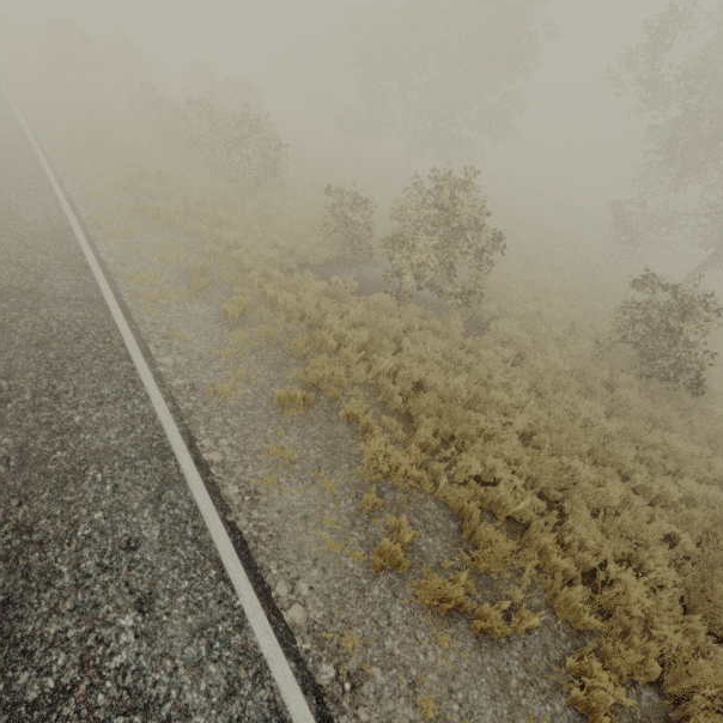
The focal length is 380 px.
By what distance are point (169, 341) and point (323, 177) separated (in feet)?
57.2

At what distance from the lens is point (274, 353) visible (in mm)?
7781

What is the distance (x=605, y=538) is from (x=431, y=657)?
3.66 meters

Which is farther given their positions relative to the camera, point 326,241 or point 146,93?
point 146,93

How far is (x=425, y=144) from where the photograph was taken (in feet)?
93.2

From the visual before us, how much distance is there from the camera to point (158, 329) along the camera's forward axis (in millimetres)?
7376

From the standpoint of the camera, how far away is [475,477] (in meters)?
6.74

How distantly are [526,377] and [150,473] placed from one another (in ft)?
27.5

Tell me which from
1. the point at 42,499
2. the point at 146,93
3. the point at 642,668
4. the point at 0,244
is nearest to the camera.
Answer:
the point at 42,499

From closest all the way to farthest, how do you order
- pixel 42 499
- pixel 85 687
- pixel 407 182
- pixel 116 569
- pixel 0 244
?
pixel 85 687 → pixel 116 569 → pixel 42 499 → pixel 0 244 → pixel 407 182

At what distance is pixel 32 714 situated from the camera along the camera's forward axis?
2829 mm

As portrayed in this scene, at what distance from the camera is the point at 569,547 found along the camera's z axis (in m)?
6.00

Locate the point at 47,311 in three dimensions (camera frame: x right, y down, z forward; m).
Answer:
(-5.53, -0.87, 6.62)

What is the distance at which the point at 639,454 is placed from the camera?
8.37 meters

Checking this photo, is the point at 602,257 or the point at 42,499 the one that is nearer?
the point at 42,499

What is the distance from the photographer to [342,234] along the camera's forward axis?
1378 centimetres

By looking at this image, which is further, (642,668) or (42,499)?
(642,668)

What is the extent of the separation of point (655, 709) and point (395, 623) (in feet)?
10.2

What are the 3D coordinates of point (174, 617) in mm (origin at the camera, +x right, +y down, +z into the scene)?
(-1811, 2466, 3605)

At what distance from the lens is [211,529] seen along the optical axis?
4.41 meters

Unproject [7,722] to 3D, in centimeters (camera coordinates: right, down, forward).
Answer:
(-265, 271, 276)

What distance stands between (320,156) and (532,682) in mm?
29340

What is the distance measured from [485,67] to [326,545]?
31454 millimetres
